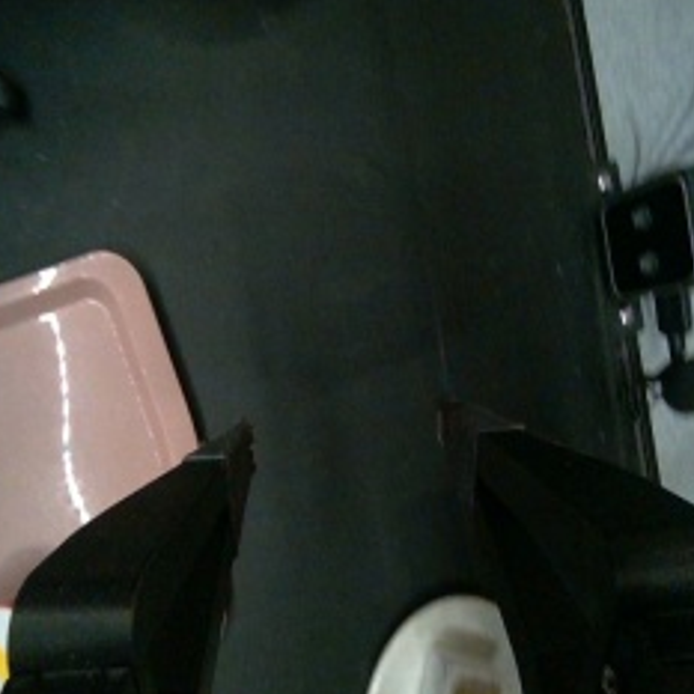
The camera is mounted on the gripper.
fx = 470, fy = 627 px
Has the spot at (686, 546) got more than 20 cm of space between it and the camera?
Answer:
No
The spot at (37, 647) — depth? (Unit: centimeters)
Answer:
6.7 cm
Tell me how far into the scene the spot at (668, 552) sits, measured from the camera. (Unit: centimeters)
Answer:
7.3 cm
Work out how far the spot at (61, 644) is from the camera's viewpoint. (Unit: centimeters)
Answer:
6.7 cm
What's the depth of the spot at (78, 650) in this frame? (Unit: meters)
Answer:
0.067 m
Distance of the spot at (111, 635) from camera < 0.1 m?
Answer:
Yes
